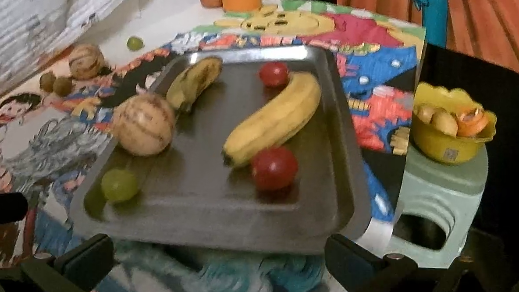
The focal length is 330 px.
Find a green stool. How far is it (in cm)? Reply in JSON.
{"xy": [442, 193], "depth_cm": 56.2}
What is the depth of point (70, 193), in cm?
23.8
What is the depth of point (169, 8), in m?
0.626
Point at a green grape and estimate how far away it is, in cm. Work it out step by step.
Pixel: (120, 185)
Edge pixels: (113, 168), (125, 202)
Span in the image = √((125 - 113)² + (202 - 168)²) = 36 px
True span ≈ 2.6 cm
Depth = focal length × true span / span in the image = 330 × 2.6 / 36 = 23.8 cm
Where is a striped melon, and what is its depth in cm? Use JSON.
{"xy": [145, 126], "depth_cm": 24.1}
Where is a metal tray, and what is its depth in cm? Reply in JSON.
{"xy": [339, 136], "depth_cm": 23.9}
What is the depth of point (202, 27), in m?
0.543
